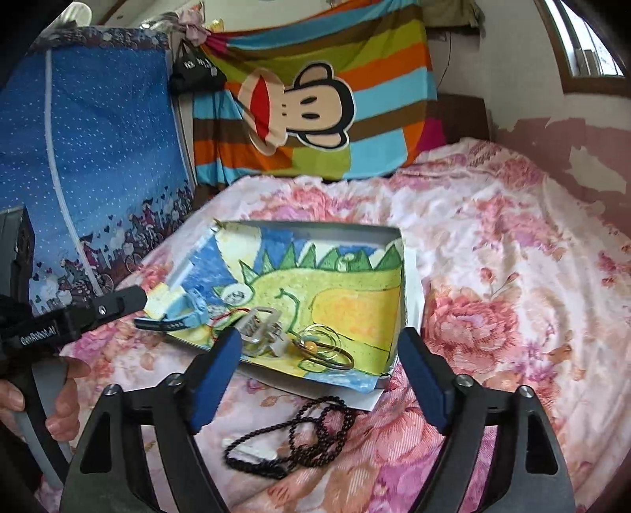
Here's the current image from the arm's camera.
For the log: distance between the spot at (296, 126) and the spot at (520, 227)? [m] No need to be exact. approx. 1.23 meters
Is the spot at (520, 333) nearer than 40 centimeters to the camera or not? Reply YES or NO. YES
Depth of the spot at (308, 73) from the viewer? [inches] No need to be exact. approx. 46 inches
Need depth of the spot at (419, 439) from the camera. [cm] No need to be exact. approx. 15 centimeters
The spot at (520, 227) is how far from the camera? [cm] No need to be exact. approx. 44 centimeters
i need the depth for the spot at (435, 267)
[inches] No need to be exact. approx. 15 inches
